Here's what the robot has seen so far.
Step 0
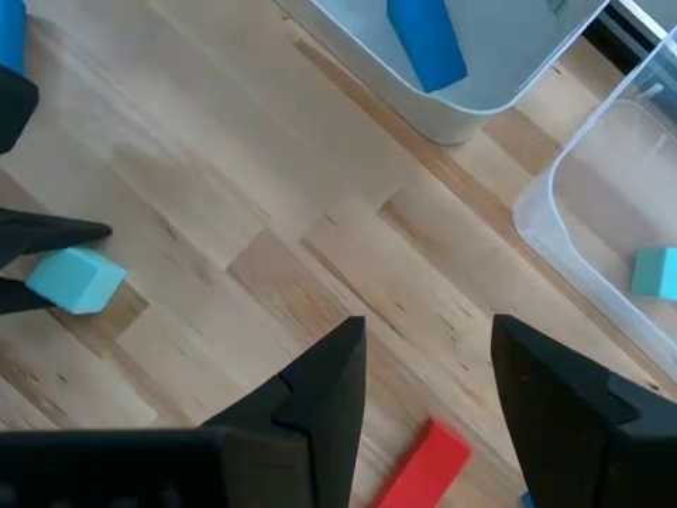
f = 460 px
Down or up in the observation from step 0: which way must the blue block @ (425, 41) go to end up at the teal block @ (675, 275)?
down

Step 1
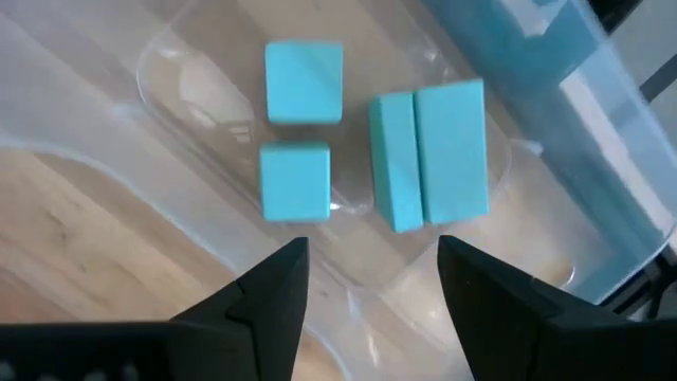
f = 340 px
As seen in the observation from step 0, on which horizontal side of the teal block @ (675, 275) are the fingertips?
left

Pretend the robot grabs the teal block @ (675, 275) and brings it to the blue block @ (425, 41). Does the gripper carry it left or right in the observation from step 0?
left

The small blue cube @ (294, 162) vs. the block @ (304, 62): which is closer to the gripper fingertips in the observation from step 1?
small blue cube

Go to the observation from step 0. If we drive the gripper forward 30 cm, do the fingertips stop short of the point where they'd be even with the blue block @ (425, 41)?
no

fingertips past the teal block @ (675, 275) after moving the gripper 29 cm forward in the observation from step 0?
yes

